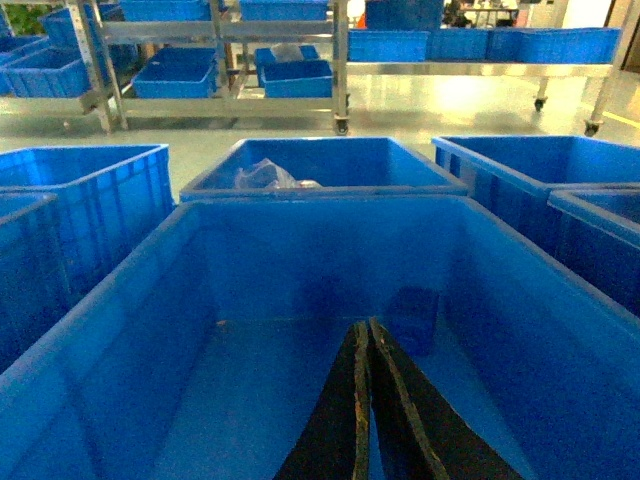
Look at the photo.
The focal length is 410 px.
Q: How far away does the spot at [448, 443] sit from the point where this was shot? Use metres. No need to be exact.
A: 0.06
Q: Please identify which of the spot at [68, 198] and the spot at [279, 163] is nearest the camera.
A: spot at [68, 198]
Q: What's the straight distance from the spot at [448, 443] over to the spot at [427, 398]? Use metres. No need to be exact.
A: 0.01
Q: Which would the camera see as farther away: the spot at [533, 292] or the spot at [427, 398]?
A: spot at [533, 292]
